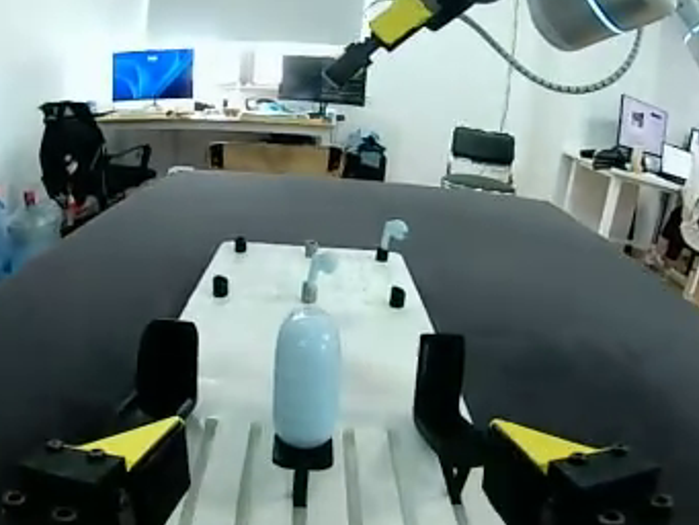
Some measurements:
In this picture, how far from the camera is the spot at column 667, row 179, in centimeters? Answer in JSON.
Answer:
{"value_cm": 236.2}
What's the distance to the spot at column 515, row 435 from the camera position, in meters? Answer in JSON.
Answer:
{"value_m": 0.094}
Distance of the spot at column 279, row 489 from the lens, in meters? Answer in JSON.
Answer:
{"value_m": 0.145}
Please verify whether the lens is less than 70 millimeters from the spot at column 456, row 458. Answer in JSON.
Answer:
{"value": false}
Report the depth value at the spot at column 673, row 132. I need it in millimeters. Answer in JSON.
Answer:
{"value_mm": 2686}
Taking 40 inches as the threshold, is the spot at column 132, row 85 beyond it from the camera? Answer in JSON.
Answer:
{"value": true}
